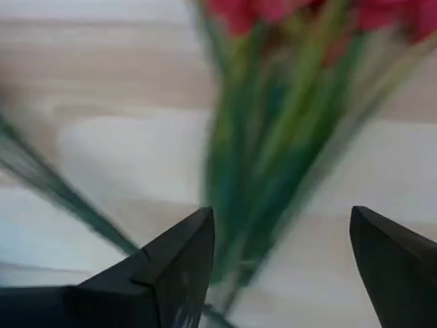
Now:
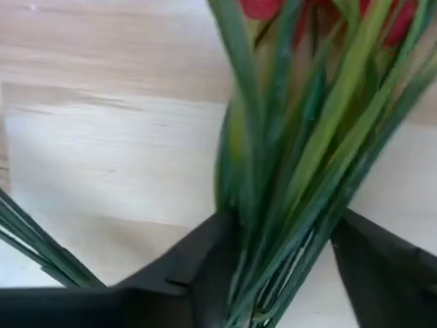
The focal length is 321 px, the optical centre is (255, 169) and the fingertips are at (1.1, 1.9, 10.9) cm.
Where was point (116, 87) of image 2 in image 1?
[134, 103]
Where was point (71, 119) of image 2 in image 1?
[104, 128]
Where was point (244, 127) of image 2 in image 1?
[225, 120]
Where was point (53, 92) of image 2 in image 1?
[90, 109]
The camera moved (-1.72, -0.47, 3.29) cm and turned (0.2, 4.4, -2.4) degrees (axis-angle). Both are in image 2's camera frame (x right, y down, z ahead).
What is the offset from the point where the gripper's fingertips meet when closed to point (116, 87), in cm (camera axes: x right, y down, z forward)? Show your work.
Match in image 1: (134, 103)
Lens distortion: small
Without the rotation = (134, 103) rotated by (-0.2, -4.4, 2.4) degrees = (108, 96)
Shift in y = 96 - 87 = 9 px, too small to triangulate
Depth: about 9.4 cm
Right of the camera = (x - centre x) * depth / focal length = (116 - 255) * 9.4 / 321 = -4.1 cm
Down from the camera = (y - centre y) * depth / focal length = (87 - 169) * 9.4 / 321 = -2.4 cm
Offset = (right, down, depth) - fingertips = (-4.1, -2.4, 9.4) - (1.1, 1.9, 10.9) = (-5.2, -4.3, -1.5) cm
Would closing now pinch that exact spot? no
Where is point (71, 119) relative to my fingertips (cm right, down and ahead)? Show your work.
Match in image 1: (104, 128)
Lens distortion: small
Without the rotation = (104, 128) rotated by (-0.2, -4.4, 2.4) degrees = (75, 120)
Shift in x = 75 - 71 = 4 px, too small to triangulate
Depth: about 9.7 cm
Right of the camera = (x - centre x) * depth / focal length = (71 - 255) * 9.7 / 321 = -5.6 cm
Down from the camera = (y - centre y) * depth / focal length = (119 - 169) * 9.7 / 321 = -1.5 cm
Offset = (right, down, depth) - fingertips = (-5.6, -1.5, 9.7) - (1.1, 1.9, 10.9) = (-6.7, -3.4, -1.2) cm
Would closing now pinch that exact spot? no
